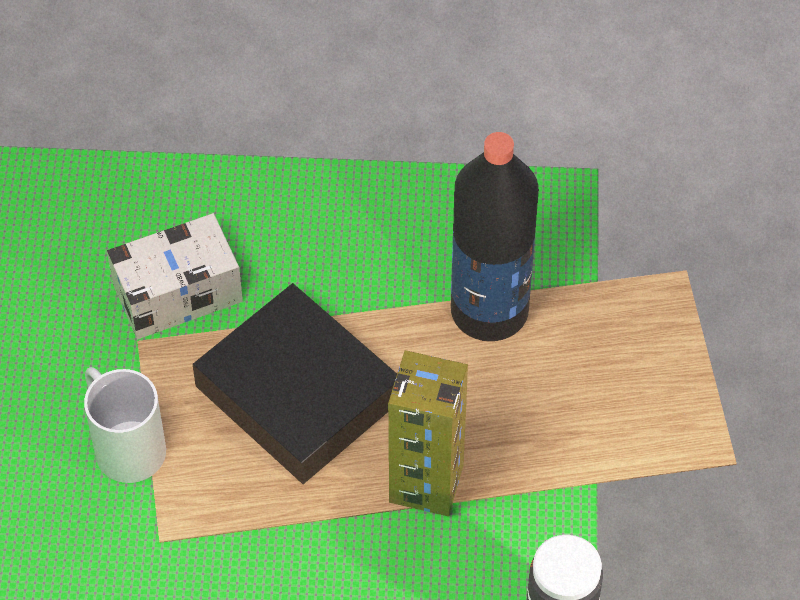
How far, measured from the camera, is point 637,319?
270.8 centimetres

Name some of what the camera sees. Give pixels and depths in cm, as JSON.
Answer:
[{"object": "jar", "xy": [565, 570], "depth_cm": 237.9}, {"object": "box", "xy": [296, 382], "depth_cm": 260.7}]

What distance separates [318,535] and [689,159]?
137.8cm

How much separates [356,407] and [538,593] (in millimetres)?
324

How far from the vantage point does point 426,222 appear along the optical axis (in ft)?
9.13

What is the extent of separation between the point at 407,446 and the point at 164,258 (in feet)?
1.27

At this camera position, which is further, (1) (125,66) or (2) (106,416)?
(1) (125,66)

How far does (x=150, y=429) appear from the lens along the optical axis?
8.298ft

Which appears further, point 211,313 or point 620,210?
point 620,210

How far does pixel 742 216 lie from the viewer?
12.098 ft

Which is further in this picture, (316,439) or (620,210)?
(620,210)

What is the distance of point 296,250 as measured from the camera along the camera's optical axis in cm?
276.1

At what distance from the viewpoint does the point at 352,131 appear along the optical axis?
12.385 feet

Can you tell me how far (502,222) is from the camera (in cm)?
249.6

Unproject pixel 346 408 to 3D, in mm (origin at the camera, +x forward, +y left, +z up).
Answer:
(2589, 57, -116)

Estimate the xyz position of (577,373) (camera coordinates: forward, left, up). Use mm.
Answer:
(2670, -196, -81)

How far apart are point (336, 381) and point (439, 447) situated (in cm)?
19.9

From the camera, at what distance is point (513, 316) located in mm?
2662
